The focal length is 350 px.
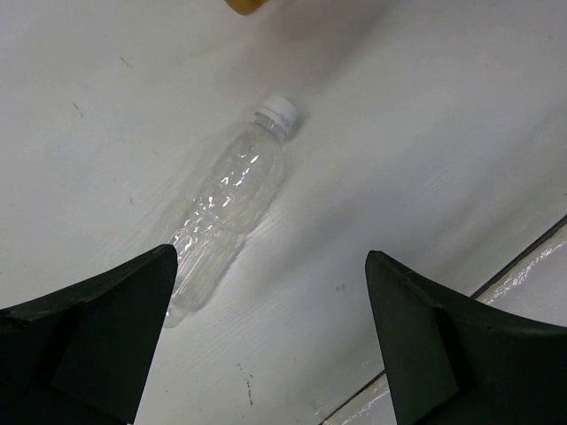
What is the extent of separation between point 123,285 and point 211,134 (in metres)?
0.245

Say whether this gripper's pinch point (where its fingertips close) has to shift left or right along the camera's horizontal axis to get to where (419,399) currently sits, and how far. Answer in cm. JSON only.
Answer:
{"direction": "right", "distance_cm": 4.2}

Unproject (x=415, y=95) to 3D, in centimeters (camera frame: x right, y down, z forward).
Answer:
(12.4, -11.4, 32.7)

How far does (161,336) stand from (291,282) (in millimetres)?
129

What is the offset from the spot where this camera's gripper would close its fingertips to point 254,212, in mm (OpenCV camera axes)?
(-20, -19, 171)

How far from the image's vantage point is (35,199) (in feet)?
1.066

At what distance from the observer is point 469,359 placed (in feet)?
0.214

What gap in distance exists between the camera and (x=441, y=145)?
1.064ft

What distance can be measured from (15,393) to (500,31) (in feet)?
1.391

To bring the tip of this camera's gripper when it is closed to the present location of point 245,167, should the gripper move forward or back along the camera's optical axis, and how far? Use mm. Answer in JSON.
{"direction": "forward", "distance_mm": 167}

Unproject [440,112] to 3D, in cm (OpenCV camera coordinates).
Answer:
(14.8, -9.7, 32.6)

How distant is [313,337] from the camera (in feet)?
1.043

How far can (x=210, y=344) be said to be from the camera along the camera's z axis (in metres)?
0.318

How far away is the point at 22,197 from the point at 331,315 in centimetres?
31.0

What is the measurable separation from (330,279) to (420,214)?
0.102 meters

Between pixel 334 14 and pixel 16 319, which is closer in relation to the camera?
pixel 16 319

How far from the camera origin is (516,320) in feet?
0.240

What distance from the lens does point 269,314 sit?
319mm

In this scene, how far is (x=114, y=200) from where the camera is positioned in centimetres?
32.4

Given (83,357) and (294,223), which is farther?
(294,223)

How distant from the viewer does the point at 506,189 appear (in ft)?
1.056

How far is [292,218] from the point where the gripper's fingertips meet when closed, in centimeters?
17.4

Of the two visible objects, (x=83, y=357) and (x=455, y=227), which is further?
(x=455, y=227)

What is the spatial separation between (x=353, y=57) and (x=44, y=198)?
1.053 ft

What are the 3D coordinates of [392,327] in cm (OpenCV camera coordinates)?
(3.5, 3.6, 11.3)
